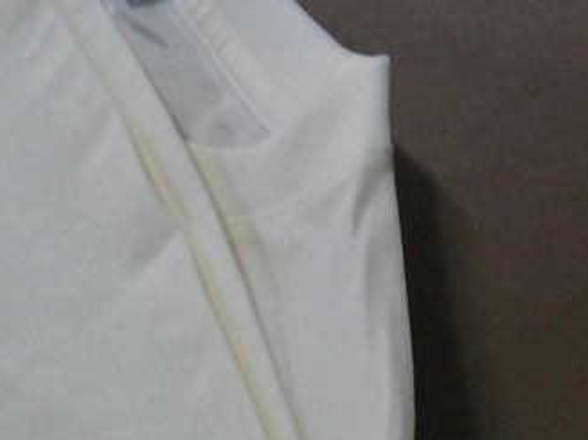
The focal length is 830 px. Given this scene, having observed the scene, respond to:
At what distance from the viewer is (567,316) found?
21.9 centimetres

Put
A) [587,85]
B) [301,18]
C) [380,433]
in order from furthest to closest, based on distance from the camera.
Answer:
[301,18], [587,85], [380,433]

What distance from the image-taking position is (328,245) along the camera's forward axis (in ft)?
0.725

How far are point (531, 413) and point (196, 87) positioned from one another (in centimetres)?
13.4

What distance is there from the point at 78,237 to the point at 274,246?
0.068 meters

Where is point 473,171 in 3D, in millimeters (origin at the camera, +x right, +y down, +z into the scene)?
(49, -13, 228)

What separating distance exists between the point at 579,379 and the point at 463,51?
9.4 centimetres

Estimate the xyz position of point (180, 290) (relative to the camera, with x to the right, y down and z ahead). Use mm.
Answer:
(-33, 21, 242)

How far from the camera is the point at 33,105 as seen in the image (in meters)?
0.268

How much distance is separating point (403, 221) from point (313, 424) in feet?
0.209

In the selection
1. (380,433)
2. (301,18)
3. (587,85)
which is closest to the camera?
(380,433)

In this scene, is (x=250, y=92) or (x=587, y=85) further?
(x=250, y=92)

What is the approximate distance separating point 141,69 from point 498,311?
5.03 inches

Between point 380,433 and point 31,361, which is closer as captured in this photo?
point 380,433

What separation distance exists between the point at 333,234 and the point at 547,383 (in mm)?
70

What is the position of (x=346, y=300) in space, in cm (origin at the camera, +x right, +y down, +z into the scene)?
(1.3, 2.1, 21.2)

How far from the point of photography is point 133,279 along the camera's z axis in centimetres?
25.1

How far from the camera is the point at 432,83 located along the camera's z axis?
0.232 meters

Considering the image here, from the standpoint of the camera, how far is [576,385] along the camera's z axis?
0.713 feet

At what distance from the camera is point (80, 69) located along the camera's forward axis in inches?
10.32

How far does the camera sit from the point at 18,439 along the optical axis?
259 millimetres

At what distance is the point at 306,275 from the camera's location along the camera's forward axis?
22.2 centimetres
